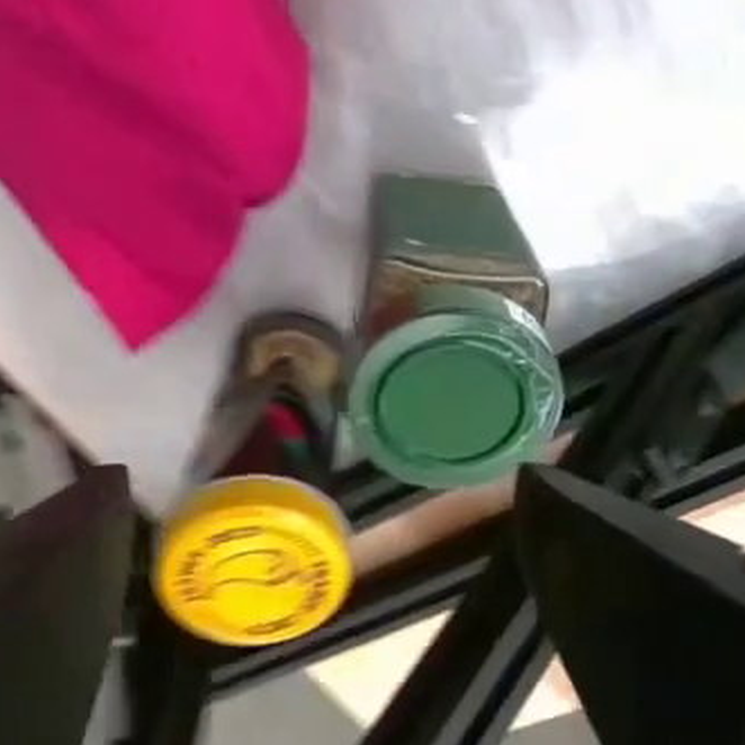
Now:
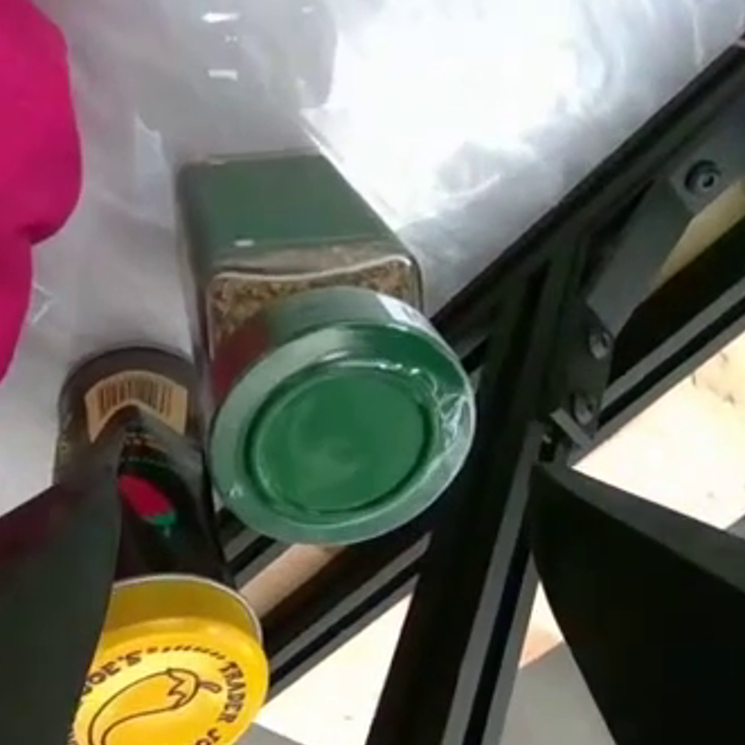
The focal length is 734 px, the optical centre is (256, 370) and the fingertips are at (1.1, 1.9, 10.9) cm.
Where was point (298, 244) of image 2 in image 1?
[457, 251]
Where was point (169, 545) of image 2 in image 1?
[295, 461]
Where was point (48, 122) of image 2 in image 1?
[284, 117]
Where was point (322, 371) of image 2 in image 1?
[448, 343]
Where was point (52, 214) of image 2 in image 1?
[272, 189]
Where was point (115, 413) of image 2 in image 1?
[277, 358]
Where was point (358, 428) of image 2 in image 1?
[466, 395]
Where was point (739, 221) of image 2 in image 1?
out of view
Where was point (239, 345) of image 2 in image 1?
[389, 313]
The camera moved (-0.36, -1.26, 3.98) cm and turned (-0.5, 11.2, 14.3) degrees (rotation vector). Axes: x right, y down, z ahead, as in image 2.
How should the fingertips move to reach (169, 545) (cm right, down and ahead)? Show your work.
Same point in image 1: (295, 461)
Lens distortion: small
Without the rotation = (295, 461) rotated by (0.5, -11.2, -14.3) degrees = (173, 460)
Shift in y = 460 − 545 = -85 px
Pixels from centre = 460 − 370 = 90 px
Depth = (focal length × move down − pixels from centre × move ahead) ÷ shift = (734 × (-1.26) − 90 × 3.98) ÷ (-85) = (-924.84 − 358.2) ÷ (-85) = -1283.04 ÷ (-85) = 15.1 cm
Right of the camera = (x − centre x) × depth ÷ focal length = (169 − 256) × 15.1 ÷ 734 = -1.8 cm
Down from the camera = (y − centre y) × depth ÷ focal length = (545 − 370) × 15.1 ÷ 734 = 3.6 cm
Offset = (right, down, depth) − fingertips = (-1.8, 3.6, 15.1) − (1.1, 1.9, 10.9) = (-2.9, 1.7, 4.2) cm
Would closing now pinch that exact spot? no
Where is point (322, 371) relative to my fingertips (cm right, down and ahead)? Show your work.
Same point in image 1: (448, 343)
Lens distortion: small
Without the rotation = (448, 343) rotated by (0.5, -11.2, -14.3) degrees = (289, 310)
Shift in y = 310 − 371 = -61 px
Pixels from centre = 310 − 370 = -60 px
Depth = (focal length × move down − pixels from centre × move ahead) ÷ shift = (734 × (-1.26) − (-60) × 3.98) ÷ (-61) = (-924.84 − (-238.8)) ÷ (-61) = -686.04 ÷ (-61) = 11.2 cm
Right of the camera = (x − centre x) × depth ÷ focal length = (322 − 256) × 11.2 ÷ 734 = 1.0 cm
Down from the camera = (y − centre y) × depth ÷ focal length = (371 − 370) × 11.2 ÷ 734 = 0.0 cm
Offset = (right, down, depth) − fingertips = (1.0, 0.0, 11.2) − (1.1, 1.9, 10.9) = (-0.1, -1.9, 0.3) cm
Would closing now pinch that exact spot? maybe
